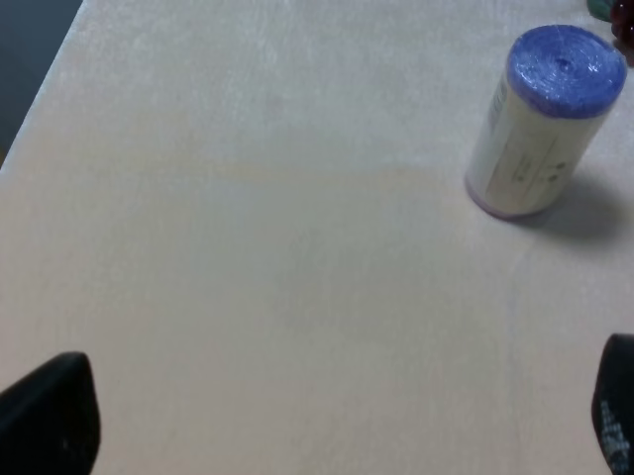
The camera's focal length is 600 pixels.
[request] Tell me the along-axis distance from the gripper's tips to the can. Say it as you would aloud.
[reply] twenty-three centimetres
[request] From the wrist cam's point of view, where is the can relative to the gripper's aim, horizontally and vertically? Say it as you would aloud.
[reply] twelve centimetres right, then one centimetre up
